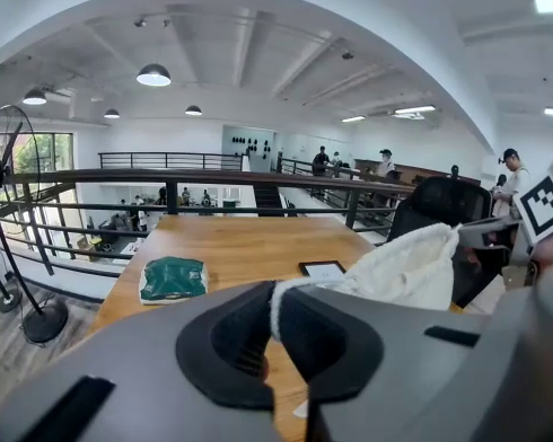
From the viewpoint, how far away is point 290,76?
377.6 centimetres

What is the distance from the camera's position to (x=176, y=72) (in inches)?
132.88

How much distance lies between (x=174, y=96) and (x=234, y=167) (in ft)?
11.003

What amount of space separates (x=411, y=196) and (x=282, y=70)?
5.233 metres

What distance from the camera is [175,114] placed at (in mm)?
4625

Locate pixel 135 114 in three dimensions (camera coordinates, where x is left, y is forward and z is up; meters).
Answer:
(4.868, 4.122, 3.545)

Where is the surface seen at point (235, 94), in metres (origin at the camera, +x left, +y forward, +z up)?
(1.437, 4.860, 4.390)

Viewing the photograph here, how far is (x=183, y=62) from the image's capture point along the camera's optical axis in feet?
9.675

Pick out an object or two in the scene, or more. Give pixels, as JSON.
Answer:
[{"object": "drawstring", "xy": [275, 305]}]

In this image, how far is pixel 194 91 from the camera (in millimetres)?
4405

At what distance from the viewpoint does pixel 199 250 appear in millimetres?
569

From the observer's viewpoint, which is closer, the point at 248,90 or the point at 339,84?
the point at 339,84

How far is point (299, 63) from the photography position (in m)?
3.153

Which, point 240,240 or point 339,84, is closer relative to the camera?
point 240,240

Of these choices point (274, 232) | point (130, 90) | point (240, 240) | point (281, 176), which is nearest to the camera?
point (240, 240)

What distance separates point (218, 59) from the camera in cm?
315.5

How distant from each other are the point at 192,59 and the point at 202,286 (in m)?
5.410

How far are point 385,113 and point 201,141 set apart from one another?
635.0cm
